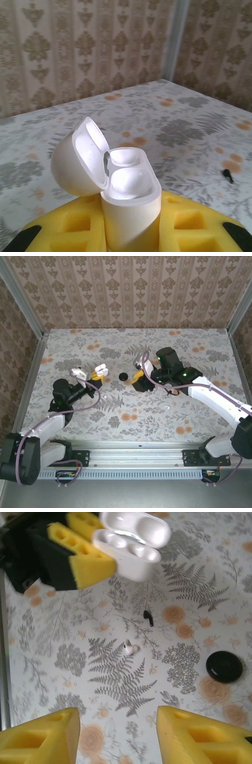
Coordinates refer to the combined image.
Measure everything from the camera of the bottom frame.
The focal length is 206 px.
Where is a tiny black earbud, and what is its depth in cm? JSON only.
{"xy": [149, 618], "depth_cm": 37.7}
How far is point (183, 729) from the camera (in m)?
0.07
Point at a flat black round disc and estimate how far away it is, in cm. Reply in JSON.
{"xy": [224, 666], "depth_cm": 29.2}
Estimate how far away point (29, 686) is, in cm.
35.6
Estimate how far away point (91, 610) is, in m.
0.42
